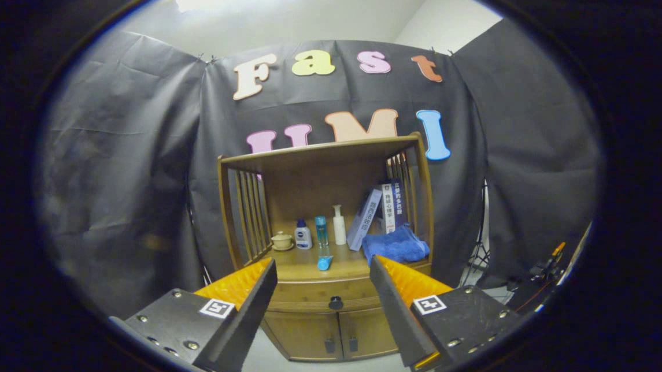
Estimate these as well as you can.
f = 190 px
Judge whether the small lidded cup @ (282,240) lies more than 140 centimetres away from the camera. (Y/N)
N
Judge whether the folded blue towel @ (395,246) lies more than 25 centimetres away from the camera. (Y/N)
Y
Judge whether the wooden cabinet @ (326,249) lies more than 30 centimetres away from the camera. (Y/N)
Y
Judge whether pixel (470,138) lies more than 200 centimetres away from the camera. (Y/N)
N
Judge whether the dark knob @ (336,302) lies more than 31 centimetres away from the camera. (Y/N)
Y
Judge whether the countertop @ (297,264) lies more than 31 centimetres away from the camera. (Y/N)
Y
